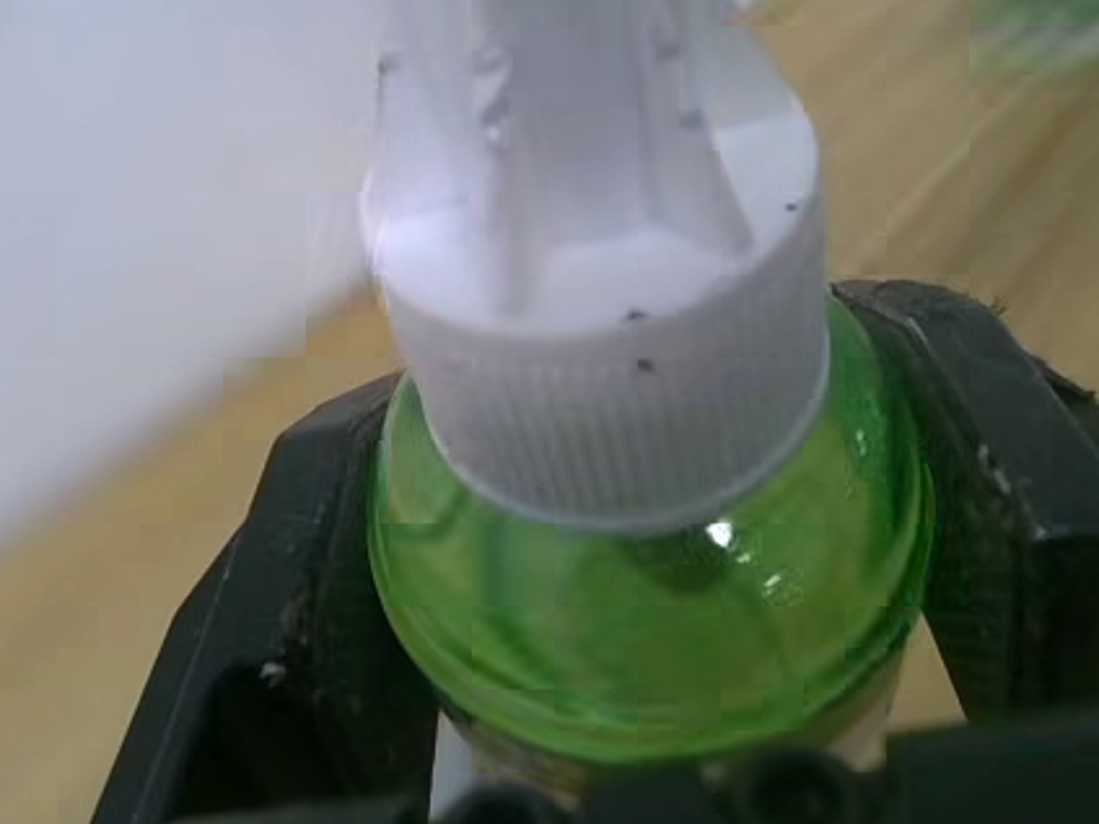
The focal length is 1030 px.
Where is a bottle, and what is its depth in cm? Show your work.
Location: (654, 509)
Opposite edges: (378, 274), (824, 207)
Span in the image = √((824 − 378)² + (274 − 207)²) = 451 px
Physical span ≈ 2.8 cm
Depth = focal length × physical span ÷ span in the image = 1030 × 2.8 ÷ 451 = 6.4 cm
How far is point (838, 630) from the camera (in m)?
0.069
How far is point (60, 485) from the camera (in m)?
0.212
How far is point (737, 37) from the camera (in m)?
0.065
